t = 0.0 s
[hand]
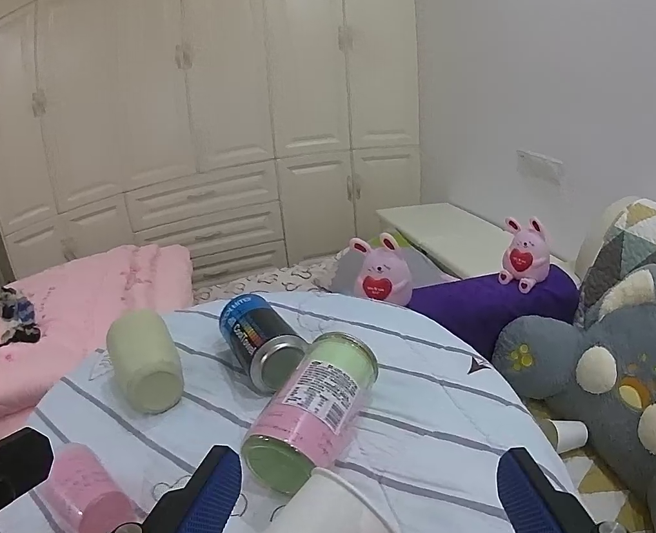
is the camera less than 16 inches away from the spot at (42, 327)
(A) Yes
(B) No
(B)
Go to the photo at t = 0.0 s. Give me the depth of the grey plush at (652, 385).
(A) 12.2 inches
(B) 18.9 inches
(B)
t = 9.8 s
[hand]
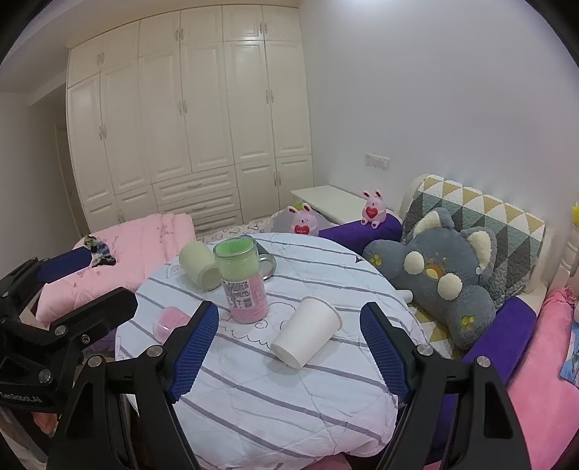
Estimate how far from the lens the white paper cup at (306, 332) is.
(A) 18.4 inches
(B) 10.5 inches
(B)
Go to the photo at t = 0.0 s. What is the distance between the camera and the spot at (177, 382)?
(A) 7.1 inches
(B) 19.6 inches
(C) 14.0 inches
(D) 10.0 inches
(C)
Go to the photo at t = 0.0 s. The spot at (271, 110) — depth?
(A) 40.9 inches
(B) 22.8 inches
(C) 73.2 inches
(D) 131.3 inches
(C)
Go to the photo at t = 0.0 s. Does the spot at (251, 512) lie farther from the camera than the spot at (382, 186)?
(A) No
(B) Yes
(A)
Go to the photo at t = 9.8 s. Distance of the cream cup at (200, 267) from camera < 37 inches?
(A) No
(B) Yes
(B)
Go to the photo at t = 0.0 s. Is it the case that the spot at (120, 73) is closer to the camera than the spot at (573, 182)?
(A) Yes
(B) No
(B)
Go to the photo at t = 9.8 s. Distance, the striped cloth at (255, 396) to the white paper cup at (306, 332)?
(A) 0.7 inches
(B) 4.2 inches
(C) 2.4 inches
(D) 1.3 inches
(B)
